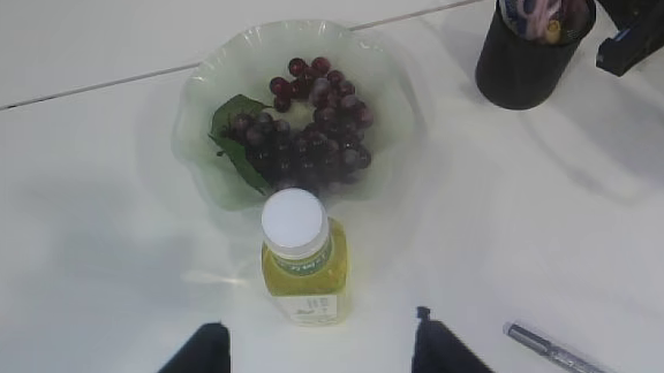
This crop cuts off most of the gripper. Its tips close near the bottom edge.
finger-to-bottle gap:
21 centimetres
